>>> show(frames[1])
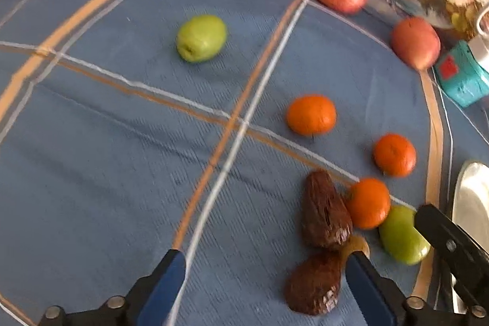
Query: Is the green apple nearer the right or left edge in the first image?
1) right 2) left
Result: 1)
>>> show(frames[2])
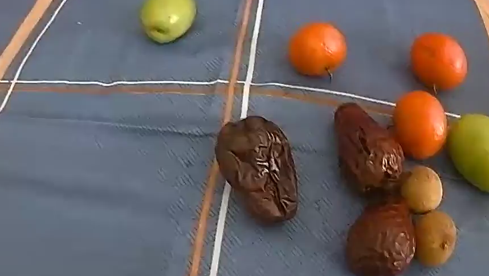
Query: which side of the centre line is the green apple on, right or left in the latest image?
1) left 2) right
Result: 1)
